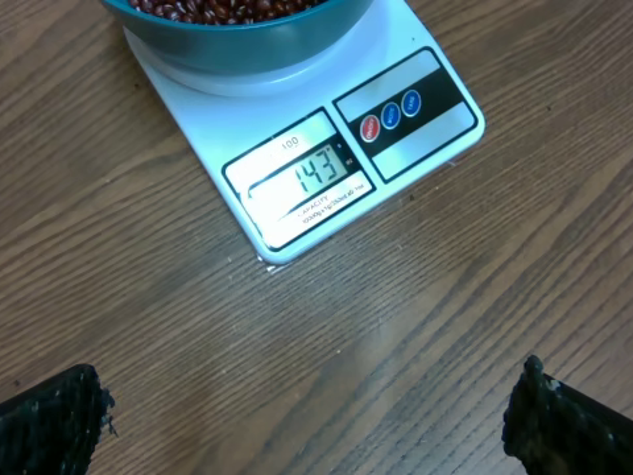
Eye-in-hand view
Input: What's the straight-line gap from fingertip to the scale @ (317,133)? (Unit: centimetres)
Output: ~17.0 centimetres
